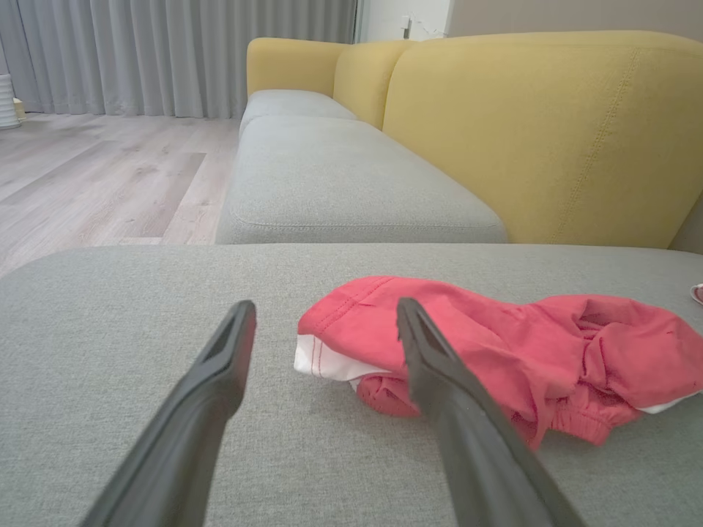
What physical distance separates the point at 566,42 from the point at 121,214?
148.5 cm

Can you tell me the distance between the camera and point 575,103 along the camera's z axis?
0.657 m

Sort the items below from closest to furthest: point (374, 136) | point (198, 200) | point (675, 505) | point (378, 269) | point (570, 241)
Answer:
point (675, 505) < point (378, 269) < point (570, 241) < point (374, 136) < point (198, 200)

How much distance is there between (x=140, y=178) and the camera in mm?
1734

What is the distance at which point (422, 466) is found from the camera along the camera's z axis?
0.710ft

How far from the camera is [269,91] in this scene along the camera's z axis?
2.442 metres

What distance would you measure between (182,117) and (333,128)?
2.737 metres

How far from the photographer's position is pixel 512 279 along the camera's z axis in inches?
16.64

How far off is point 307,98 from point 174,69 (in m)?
1.836

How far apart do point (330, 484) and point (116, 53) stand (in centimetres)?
401.7

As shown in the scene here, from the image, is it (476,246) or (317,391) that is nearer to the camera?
(317,391)

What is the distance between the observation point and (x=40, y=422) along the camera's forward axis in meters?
0.207

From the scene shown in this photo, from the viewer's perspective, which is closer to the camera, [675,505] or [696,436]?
[675,505]

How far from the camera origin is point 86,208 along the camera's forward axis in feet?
4.512

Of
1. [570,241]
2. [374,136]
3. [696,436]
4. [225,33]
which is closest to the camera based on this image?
[696,436]

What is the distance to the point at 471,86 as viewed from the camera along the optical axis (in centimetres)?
97.2

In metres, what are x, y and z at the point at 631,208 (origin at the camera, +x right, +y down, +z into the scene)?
(0.514, -0.100, 0.685)

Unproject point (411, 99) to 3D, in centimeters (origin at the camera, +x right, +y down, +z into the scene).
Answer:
(21.5, -59.4, 133.8)

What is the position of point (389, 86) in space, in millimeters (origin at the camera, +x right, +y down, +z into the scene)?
(162, -753, 1562)

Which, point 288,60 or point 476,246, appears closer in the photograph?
point 476,246

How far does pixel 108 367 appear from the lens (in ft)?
0.825

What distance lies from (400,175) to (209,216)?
921mm

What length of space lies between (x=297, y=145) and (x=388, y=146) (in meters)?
0.304
